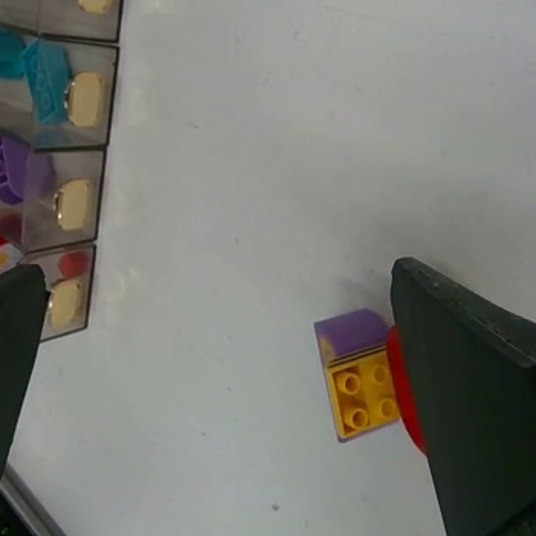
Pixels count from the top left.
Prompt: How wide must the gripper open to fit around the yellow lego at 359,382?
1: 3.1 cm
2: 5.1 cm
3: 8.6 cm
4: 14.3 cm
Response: 1

